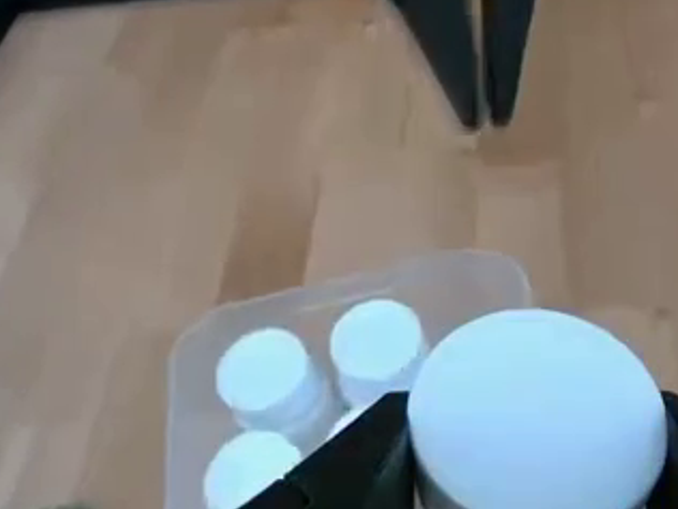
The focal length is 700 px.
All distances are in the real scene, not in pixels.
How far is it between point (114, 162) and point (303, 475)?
0.44 metres

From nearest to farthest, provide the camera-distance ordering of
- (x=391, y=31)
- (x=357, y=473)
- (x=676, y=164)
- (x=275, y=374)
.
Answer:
(x=357, y=473) → (x=275, y=374) → (x=676, y=164) → (x=391, y=31)

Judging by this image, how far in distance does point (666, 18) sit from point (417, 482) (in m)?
0.45

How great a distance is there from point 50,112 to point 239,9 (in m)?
0.16

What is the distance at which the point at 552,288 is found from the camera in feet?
1.12

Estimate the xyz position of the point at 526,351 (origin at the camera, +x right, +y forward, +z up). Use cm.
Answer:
(2.7, 9.7, -1.4)

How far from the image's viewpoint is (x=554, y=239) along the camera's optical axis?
1.179 feet

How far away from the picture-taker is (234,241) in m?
0.41

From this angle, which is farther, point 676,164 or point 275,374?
point 676,164

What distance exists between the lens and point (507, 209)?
0.38 m

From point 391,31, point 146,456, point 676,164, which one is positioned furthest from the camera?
point 391,31

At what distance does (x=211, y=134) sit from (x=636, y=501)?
0.43m

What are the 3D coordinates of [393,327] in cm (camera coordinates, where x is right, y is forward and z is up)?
(2.1, 26.3, -2.8)

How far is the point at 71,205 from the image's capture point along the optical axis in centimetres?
46.8

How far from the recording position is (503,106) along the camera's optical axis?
15.6 centimetres

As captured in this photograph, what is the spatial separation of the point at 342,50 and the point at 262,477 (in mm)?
343

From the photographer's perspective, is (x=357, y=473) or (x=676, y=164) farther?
(x=676, y=164)

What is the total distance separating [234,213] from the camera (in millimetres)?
428

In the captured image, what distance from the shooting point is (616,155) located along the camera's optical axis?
15.12 inches

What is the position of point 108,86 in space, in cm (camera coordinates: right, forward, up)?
(-16.3, 53.8, 11.9)

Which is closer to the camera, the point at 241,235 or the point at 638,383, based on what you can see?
the point at 638,383

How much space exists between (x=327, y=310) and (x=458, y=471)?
198mm

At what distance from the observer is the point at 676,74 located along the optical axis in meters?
0.41
